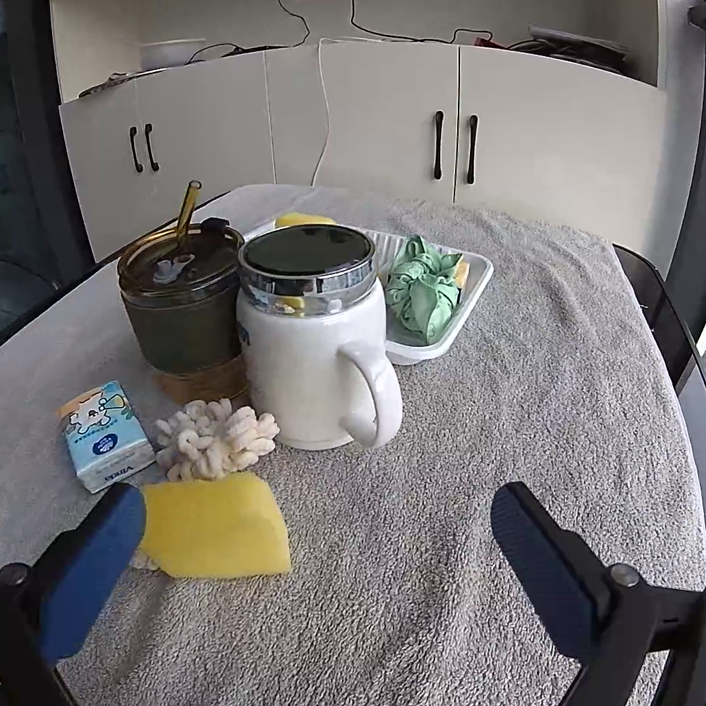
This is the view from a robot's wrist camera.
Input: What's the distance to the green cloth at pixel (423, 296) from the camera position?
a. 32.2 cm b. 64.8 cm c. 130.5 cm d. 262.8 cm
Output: a. 32.2 cm
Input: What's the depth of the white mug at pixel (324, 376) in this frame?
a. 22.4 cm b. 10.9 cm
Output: a. 22.4 cm
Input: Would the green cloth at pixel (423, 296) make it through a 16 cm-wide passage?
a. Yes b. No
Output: a. Yes
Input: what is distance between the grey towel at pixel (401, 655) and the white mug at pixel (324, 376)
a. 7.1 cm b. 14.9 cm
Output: b. 14.9 cm
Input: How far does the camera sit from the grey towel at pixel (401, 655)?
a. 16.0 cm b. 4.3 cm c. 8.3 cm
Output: a. 16.0 cm
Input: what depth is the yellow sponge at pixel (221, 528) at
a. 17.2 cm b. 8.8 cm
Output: a. 17.2 cm
